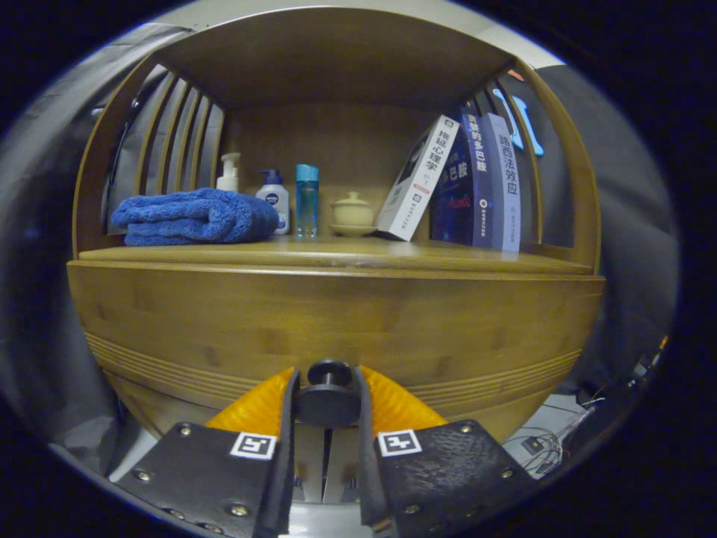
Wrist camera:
Input: Let me know the depth of the white book located at (418,179). (in centimeters) Return JSON.
Output: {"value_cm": 32.3}
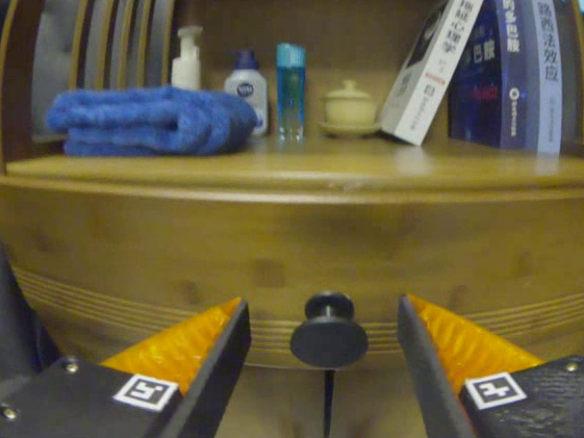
Input: Let me know the depth of the pump bottle located at (187,58). (in centimeters) Return JSON.
Output: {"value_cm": 42.9}
